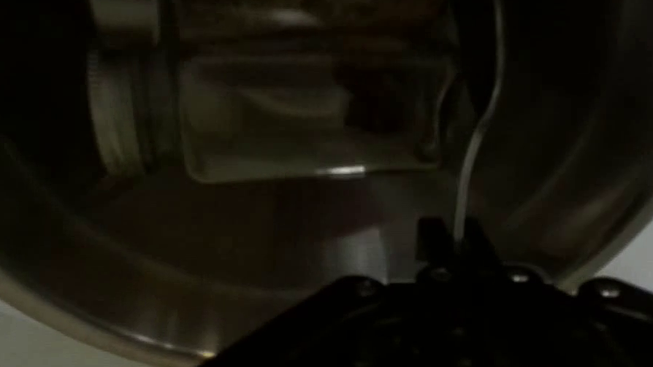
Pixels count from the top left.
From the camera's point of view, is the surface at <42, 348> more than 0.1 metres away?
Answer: yes
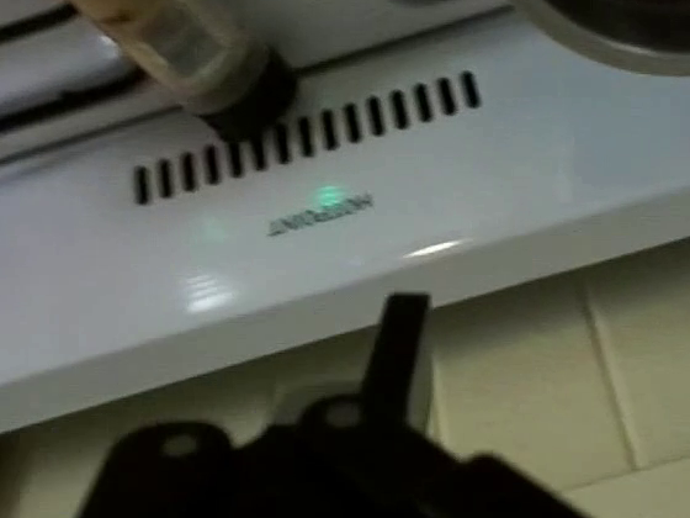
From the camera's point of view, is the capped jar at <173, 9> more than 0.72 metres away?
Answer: no
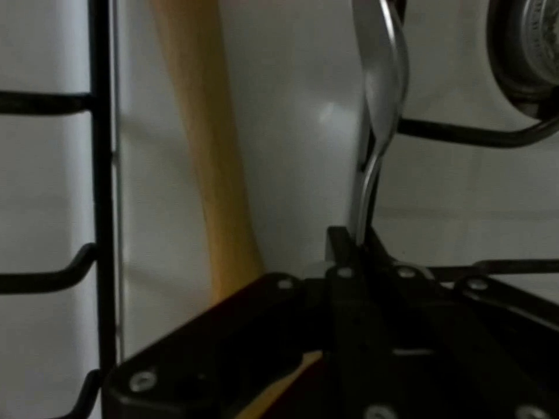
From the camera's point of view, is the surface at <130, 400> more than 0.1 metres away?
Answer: no
